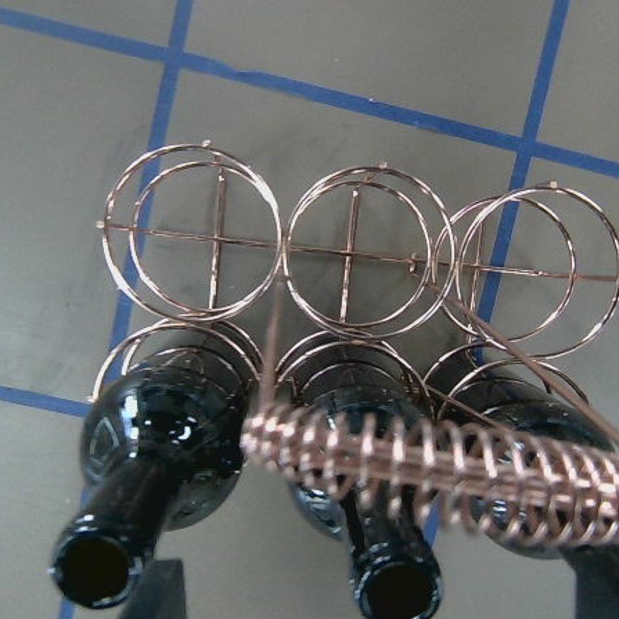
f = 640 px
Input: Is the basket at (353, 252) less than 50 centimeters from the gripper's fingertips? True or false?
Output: true
